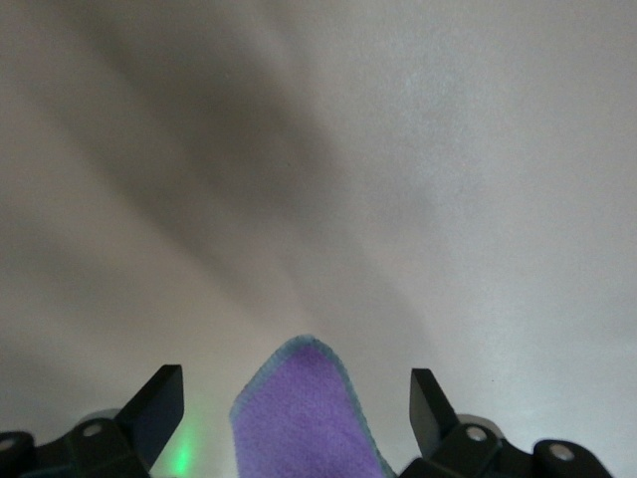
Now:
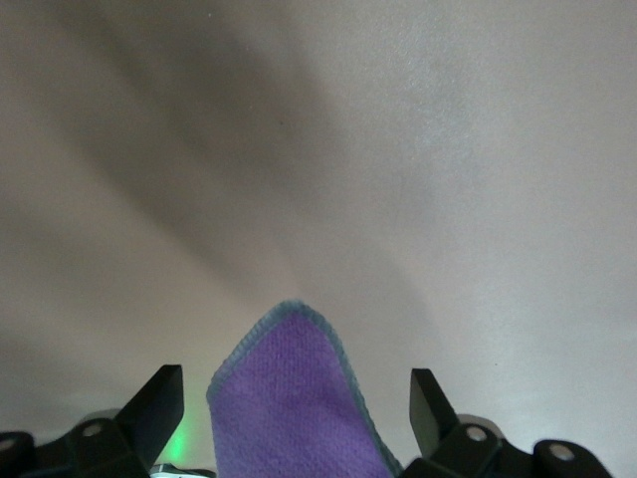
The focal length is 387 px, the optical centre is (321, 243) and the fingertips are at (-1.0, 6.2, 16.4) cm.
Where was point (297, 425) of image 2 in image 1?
[308, 442]
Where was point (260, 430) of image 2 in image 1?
[277, 447]
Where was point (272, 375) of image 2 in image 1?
[287, 399]
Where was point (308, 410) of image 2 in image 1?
[319, 429]
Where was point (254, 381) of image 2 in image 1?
[271, 404]
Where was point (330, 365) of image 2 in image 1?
[338, 391]
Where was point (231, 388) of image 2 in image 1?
[251, 410]
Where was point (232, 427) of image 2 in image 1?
[252, 444]
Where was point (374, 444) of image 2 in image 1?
[375, 459]
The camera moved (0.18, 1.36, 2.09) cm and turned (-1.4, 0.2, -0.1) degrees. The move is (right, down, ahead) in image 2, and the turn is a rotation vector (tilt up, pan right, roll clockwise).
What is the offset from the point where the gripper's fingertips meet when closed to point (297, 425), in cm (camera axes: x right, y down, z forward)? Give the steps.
Same point in image 1: (308, 442)
Lens distortion: small
With the camera's turn undone = (308, 442) rotated by (1.4, -0.2, 0.1) degrees = (306, 430)
Shift in x = 306 - 297 = 9 px, too small to triangulate
Depth ≈ 14.7 cm
Right of the camera = (x - centre x) · depth / focal length = (297 - 321) · 14.7 / 387 = -0.9 cm
Down from the camera = (y - centre y) · depth / focal length = (425 - 243) · 14.7 / 387 = 6.9 cm
Offset = (right, down, depth) - fingertips = (-0.9, 6.9, 14.7) - (-1.0, 6.2, 16.4) = (0.1, 0.7, -1.7) cm
Between the fingers? yes
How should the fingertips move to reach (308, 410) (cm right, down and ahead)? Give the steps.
Same point in image 1: (319, 429)
Lens distortion: small
With the camera's turn undone = (319, 429) rotated by (1.4, -0.2, 0.1) degrees = (317, 417)
Shift in x = 317 - 308 = 9 px, too small to triangulate
Depth ≈ 15.1 cm
Right of the camera = (x - centre x) · depth / focal length = (308 - 321) · 15.1 / 387 = -0.5 cm
Down from the camera = (y - centre y) · depth / focal length = (410 - 243) · 15.1 / 387 = 6.5 cm
Offset = (right, down, depth) - fingertips = (-0.5, 6.5, 15.1) - (-1.0, 6.2, 16.4) = (0.5, 0.3, -1.3) cm
Between the fingers? yes
